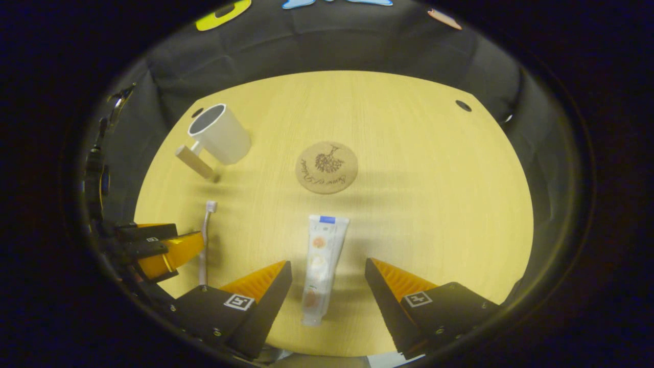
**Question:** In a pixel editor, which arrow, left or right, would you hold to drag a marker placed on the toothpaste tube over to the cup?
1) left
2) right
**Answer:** 1)

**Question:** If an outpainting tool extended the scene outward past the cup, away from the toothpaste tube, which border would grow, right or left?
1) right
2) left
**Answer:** 2)

